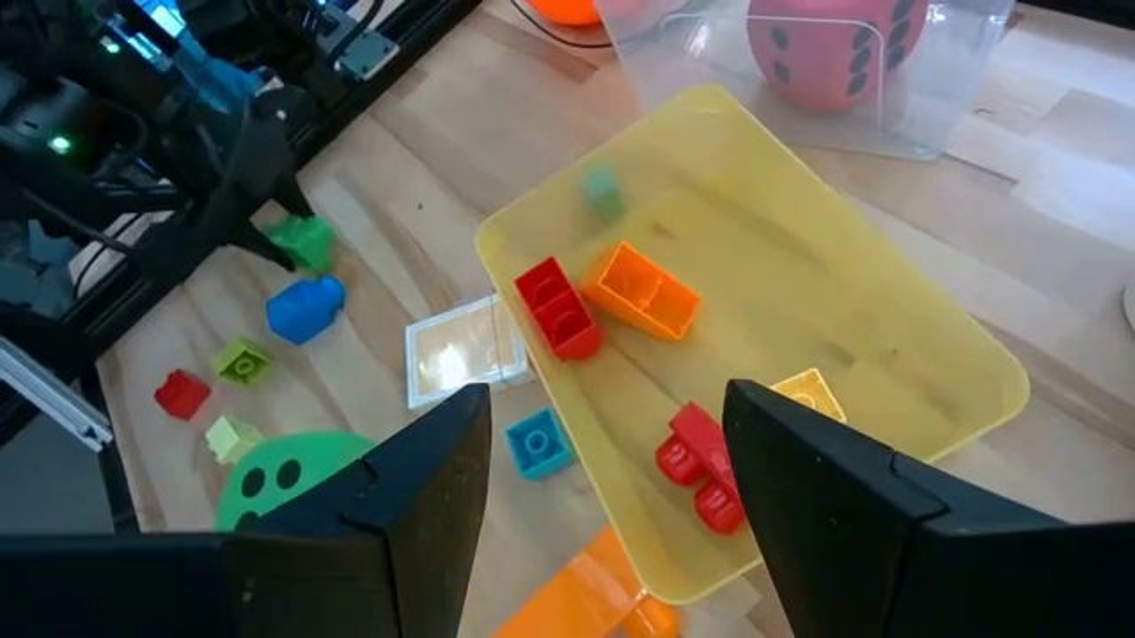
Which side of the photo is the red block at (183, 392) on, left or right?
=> left
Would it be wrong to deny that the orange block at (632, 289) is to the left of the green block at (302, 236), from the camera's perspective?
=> no
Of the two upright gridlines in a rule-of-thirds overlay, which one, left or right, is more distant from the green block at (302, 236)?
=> right
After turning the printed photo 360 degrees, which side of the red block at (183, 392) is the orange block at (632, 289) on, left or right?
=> right
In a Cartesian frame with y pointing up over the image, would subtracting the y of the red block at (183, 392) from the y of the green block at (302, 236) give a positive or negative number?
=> positive
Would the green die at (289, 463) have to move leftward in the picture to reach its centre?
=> no
